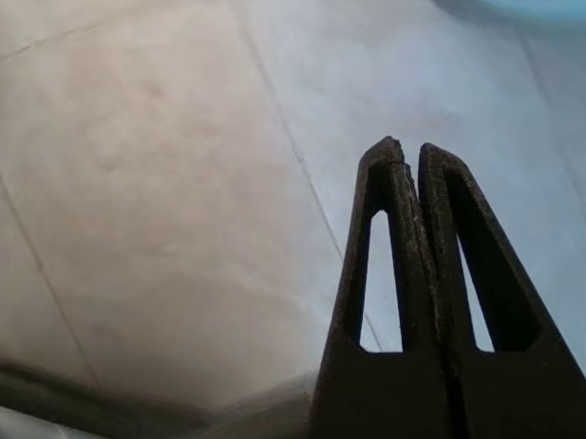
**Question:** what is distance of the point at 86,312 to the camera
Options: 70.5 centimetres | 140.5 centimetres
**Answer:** 70.5 centimetres

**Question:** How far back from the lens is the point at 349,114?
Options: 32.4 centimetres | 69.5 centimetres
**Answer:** 69.5 centimetres

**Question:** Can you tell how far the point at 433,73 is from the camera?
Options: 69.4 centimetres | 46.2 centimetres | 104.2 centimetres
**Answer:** 69.4 centimetres

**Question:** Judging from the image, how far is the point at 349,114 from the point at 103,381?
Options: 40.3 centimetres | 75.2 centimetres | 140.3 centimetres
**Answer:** 40.3 centimetres

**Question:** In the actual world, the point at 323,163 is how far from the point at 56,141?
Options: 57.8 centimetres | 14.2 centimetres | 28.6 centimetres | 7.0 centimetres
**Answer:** 28.6 centimetres

